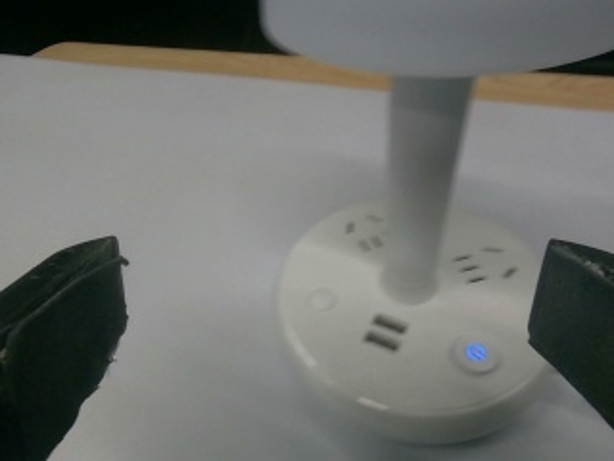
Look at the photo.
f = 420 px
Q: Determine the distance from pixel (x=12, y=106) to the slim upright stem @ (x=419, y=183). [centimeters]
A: 47.6
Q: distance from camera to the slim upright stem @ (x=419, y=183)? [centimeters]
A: 13.7
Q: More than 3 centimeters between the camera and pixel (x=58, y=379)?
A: Yes.
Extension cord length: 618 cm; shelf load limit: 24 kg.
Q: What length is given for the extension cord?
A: 618 cm
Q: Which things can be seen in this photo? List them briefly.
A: White lamp with sockets and USB ports, white tabletop with a wooden edge, dark gripper fingers
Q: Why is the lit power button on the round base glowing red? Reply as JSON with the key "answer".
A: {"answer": "The lit button is not red; it glows blue."}
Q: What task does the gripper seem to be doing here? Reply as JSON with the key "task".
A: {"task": "reaching toward the base of a white desk lamp, perhaps to press a button or plug something in"}
